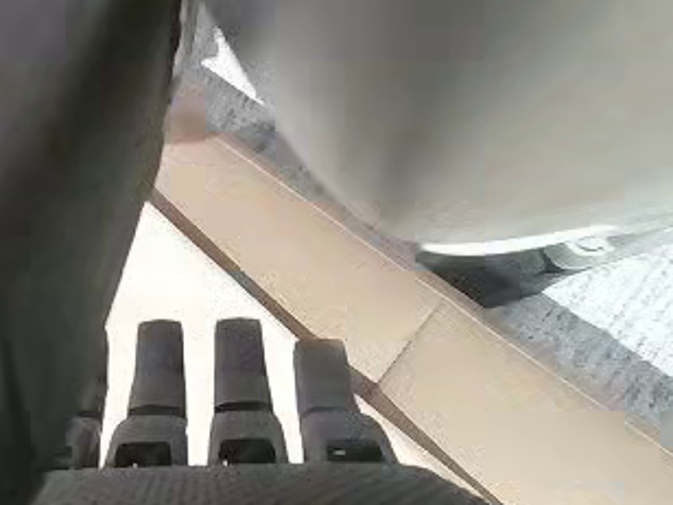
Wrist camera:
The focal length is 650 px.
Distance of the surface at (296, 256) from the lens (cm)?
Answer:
59.5 centimeters.
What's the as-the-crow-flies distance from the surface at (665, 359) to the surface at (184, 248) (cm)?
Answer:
38.7 centimeters.
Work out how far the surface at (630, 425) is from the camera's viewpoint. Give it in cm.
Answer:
59.7 centimeters.
